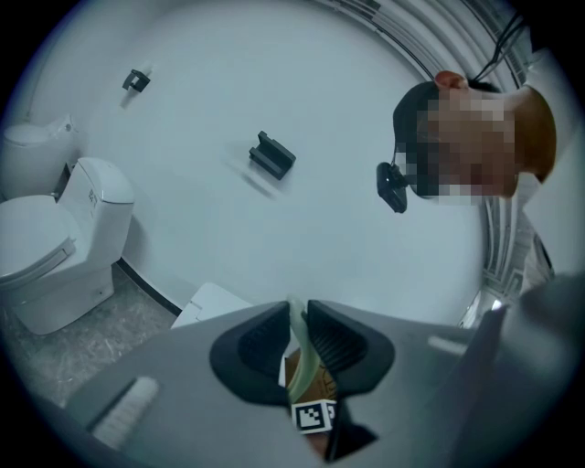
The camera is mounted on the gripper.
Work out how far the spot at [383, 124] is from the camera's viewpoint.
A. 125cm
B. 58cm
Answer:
B
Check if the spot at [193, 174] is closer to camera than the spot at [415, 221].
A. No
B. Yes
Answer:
B
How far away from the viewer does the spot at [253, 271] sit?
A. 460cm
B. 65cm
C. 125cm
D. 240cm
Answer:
B
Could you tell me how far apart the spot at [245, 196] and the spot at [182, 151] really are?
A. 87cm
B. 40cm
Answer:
B
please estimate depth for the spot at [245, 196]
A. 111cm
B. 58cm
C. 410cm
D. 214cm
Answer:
B
